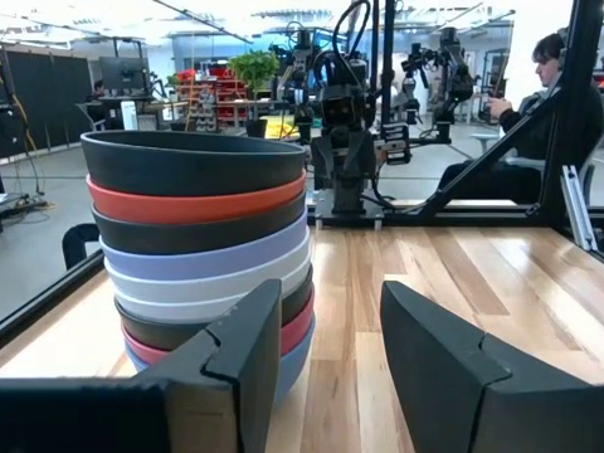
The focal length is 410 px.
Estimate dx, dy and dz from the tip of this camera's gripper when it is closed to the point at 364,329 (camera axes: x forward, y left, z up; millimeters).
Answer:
(331, -57, -91)

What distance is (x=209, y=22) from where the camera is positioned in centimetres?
498.3

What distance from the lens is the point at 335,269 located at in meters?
0.581

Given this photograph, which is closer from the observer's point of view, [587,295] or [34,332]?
[34,332]

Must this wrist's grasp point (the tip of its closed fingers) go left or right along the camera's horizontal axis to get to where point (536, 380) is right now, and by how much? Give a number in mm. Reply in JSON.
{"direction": "right", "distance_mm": 24}

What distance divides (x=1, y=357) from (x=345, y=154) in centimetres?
55.7

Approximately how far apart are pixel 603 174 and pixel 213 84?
14.095ft

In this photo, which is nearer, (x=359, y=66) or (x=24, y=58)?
(x=359, y=66)

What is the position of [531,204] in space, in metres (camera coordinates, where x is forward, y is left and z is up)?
(0.839, -0.474, 0.045)

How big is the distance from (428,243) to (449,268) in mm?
97

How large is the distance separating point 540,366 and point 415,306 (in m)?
0.028

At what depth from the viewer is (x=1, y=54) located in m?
4.041

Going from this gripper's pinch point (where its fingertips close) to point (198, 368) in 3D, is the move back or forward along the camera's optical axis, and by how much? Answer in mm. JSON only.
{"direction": "back", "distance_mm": 48}

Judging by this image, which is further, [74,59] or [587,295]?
[74,59]

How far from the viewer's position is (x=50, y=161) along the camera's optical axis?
198.89 inches

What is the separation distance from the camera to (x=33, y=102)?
457.2cm

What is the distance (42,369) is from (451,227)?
653 mm

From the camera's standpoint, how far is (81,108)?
510.4 centimetres

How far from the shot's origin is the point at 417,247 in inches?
26.00

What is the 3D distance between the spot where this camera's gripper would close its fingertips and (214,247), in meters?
0.143

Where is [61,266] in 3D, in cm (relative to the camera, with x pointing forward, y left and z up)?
(286.7, 171.0, -28.2)

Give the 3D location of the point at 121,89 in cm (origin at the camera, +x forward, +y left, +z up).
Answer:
(505.7, 224.8, 169.9)

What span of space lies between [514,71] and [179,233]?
15.444 ft

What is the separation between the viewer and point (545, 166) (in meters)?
0.723

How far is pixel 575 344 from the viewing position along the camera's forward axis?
407 mm

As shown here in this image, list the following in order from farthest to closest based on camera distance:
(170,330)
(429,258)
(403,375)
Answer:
(429,258) > (170,330) > (403,375)

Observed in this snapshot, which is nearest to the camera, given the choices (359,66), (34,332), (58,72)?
(34,332)
